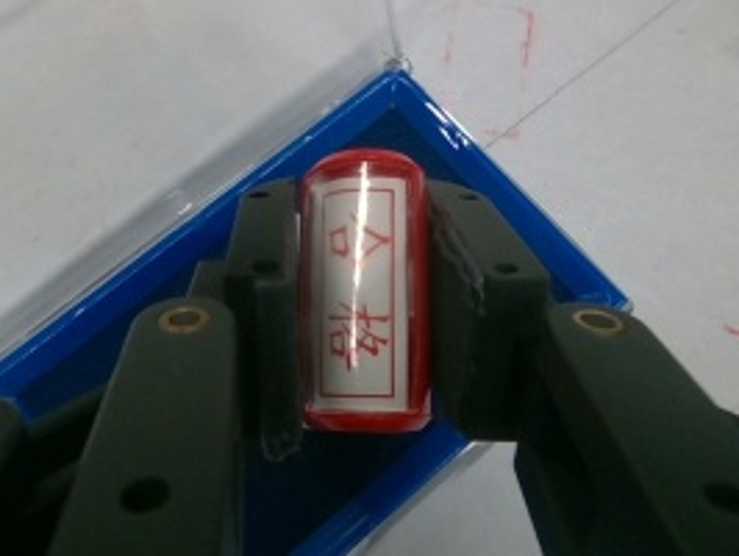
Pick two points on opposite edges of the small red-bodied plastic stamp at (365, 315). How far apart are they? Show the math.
Real span ≈ 4.7 cm
Edge pixels: (365, 151), (365, 429)
Apparent span = 429 - 151 = 278 px
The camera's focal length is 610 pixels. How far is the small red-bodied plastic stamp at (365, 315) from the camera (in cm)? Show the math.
Depth = focal length * real span / apparent span = 610 * 4.7 / 278 = 10.3 cm
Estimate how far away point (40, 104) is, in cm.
17.3
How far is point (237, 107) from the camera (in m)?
0.172
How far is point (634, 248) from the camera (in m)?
0.161
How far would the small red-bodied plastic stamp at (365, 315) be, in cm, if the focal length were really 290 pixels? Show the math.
Depth = focal length * real span / apparent span = 290 * 4.7 / 278 = 4.9 cm
